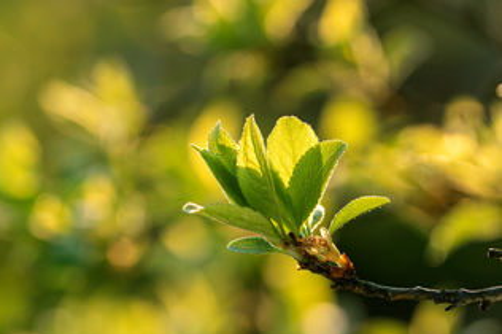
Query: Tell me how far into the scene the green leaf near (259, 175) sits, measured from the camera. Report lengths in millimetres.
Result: 327
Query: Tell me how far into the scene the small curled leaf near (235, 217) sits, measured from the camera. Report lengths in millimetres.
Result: 324
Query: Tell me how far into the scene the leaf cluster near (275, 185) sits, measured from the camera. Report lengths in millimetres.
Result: 328
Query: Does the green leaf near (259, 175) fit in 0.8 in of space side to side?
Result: yep
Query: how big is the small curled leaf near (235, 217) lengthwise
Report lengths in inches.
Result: 0.9
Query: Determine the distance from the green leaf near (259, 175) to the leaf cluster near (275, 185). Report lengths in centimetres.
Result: 0.5
